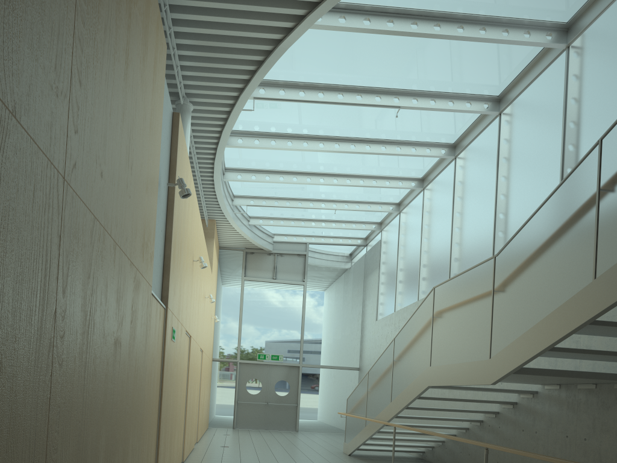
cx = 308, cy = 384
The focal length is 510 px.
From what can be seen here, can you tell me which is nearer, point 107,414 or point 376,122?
point 107,414

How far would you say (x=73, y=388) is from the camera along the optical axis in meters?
2.38

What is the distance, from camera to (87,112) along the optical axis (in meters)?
2.35

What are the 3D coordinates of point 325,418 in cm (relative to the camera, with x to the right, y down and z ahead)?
(55, 107, 1647)

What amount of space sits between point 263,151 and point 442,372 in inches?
259

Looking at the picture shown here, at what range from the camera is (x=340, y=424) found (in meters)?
16.5

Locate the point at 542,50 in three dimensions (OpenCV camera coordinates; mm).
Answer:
(3201, -4572, 7001)

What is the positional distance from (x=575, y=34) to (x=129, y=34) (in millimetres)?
6028

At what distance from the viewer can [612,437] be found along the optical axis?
5.38 meters

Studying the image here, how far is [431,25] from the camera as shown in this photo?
634 centimetres

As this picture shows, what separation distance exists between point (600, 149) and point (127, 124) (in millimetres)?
3158

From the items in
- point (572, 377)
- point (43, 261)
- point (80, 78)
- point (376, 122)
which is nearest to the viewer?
point (43, 261)

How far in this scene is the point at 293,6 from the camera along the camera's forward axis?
5.46m

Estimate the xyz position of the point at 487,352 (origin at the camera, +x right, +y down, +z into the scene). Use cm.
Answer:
(174, -31, 499)

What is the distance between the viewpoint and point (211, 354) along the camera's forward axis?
14926mm

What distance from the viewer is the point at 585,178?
3.69 metres

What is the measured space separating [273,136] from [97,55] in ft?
25.0

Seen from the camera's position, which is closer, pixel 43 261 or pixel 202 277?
pixel 43 261

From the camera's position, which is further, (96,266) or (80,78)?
(96,266)

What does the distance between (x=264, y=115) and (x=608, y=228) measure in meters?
6.92

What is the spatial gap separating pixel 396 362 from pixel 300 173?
5.71 metres

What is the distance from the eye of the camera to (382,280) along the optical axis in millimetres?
14657

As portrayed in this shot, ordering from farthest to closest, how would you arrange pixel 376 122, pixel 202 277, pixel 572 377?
1. pixel 202 277
2. pixel 376 122
3. pixel 572 377
